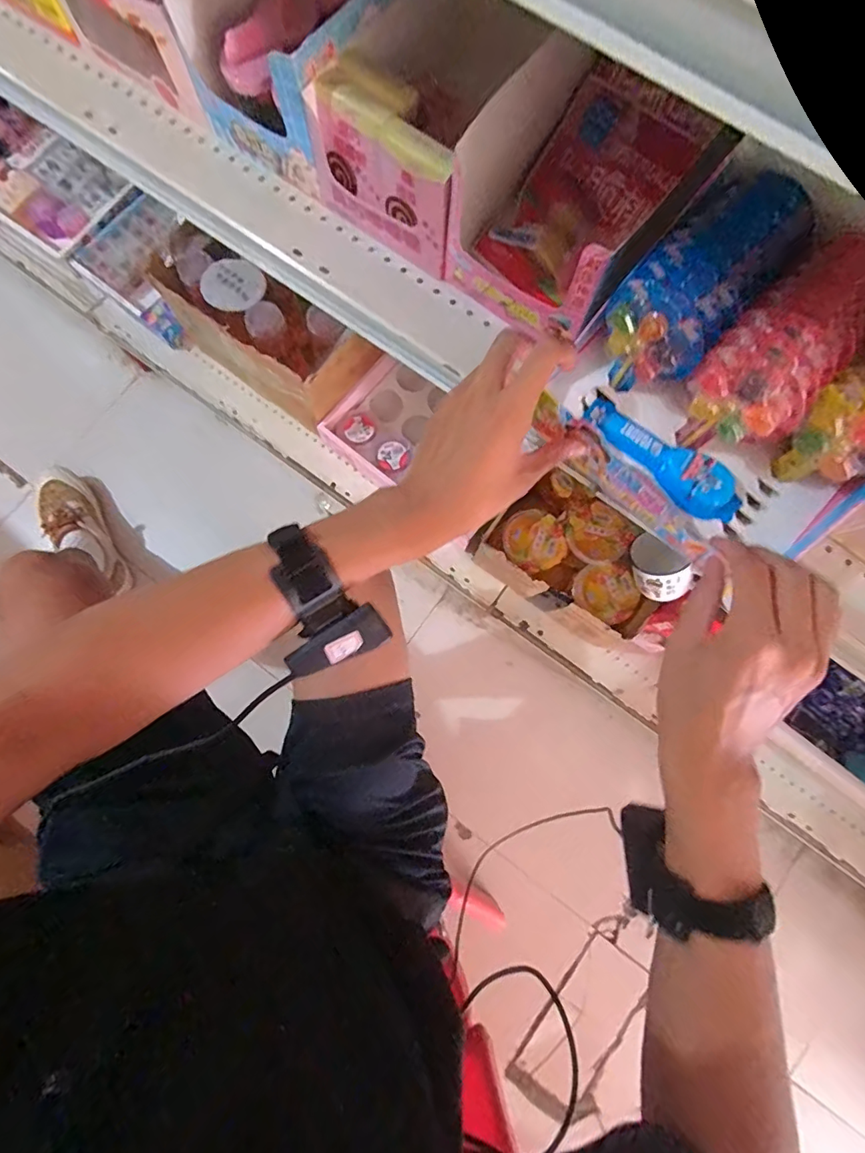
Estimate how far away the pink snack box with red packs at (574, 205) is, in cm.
39.9
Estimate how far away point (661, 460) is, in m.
0.352
